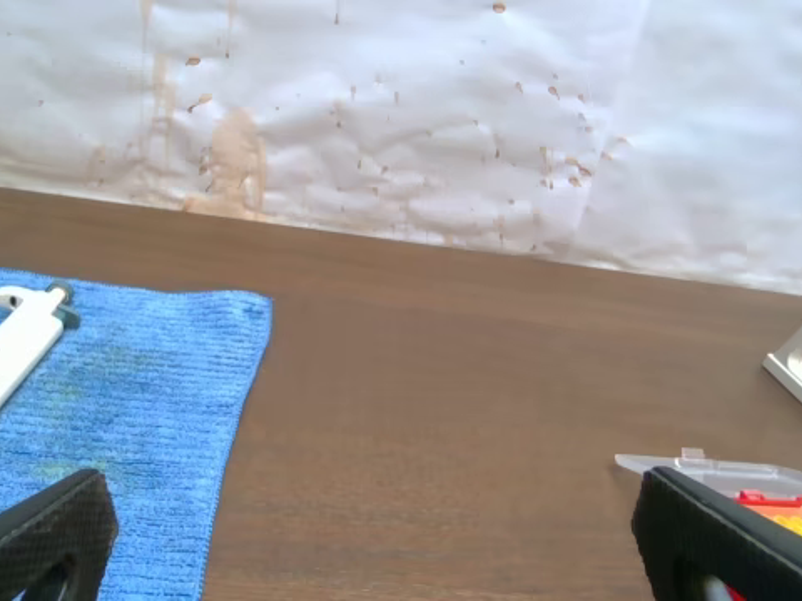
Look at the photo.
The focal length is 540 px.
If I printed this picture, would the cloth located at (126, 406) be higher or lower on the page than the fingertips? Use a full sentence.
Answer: In the picture, the cloth located at (126, 406) appears higher than the fingertips.
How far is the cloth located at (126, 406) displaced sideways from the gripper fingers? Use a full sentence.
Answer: The lateral move that lines the hand up with the cloth located at (126, 406) is 159 millimeters to the left.
